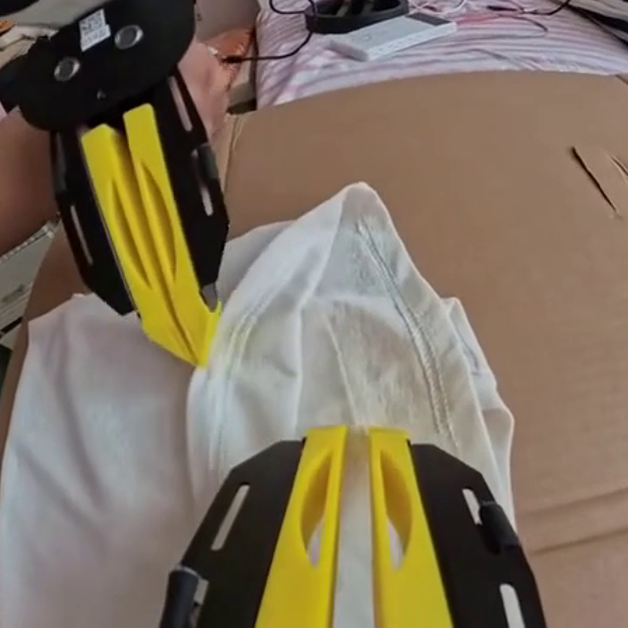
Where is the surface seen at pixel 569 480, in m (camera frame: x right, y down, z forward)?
(0.176, 0.103, 0.216)

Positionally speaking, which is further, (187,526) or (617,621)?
(187,526)

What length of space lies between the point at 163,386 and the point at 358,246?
210 millimetres

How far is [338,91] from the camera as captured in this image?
0.626 metres

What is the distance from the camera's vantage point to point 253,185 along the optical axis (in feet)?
1.652

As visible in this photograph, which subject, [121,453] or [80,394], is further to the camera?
[80,394]

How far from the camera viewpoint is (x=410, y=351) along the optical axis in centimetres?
27.9

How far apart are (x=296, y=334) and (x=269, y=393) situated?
53 mm

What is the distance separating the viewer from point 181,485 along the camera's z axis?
0.902 feet

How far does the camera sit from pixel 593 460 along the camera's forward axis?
219 mm

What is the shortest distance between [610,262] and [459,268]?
150 mm

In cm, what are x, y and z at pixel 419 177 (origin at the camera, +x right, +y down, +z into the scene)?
(11.3, -15.8, 43.7)

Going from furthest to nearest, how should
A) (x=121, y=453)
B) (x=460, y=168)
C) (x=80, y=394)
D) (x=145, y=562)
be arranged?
(x=460, y=168) > (x=80, y=394) > (x=121, y=453) > (x=145, y=562)

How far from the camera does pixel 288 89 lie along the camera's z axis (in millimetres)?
701

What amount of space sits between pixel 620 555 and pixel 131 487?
1.231ft

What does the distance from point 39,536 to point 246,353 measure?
27.1 cm

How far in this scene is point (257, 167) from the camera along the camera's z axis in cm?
53.0

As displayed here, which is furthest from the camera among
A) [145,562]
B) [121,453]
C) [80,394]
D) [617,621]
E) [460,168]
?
[460,168]

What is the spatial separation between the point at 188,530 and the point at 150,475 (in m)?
0.059

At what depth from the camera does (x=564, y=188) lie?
386 mm

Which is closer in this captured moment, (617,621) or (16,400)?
(617,621)

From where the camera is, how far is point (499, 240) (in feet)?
1.168

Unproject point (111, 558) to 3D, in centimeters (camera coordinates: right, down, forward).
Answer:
(-17.3, 18.2, 25.6)
